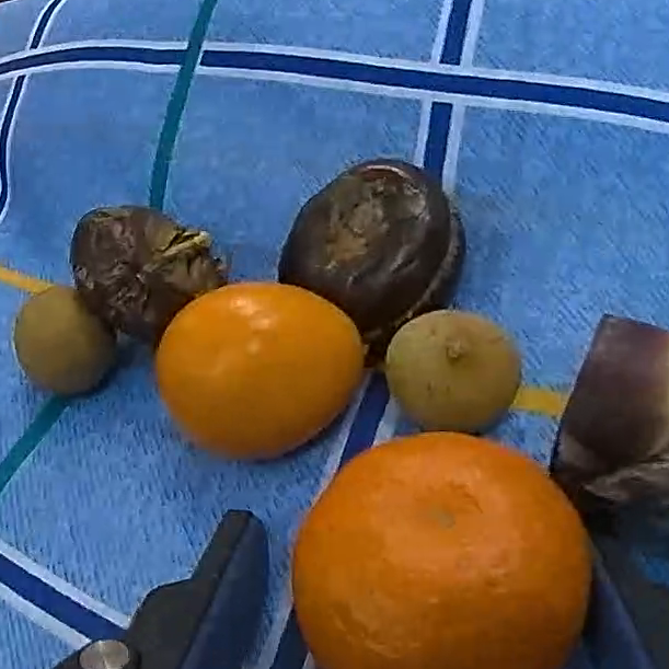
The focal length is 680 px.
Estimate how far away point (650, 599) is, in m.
0.088
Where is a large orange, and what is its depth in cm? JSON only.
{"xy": [442, 574], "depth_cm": 8.8}
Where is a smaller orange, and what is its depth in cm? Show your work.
Position in the image: (258, 366)
Endpoints: (154, 371), (364, 371)
Size in the image = 364 - 154 = 210 px
Actual size ≈ 4.2 cm
Distance from the camera = focal length × actual size / size in the image = 680 × 4.2 / 210 = 13.6 cm
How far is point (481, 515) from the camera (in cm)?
9.4
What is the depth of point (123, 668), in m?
0.072
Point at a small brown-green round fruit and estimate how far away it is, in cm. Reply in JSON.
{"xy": [65, 342], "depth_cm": 14.3}
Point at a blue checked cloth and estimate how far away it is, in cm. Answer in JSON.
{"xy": [623, 59], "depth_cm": 15.8}
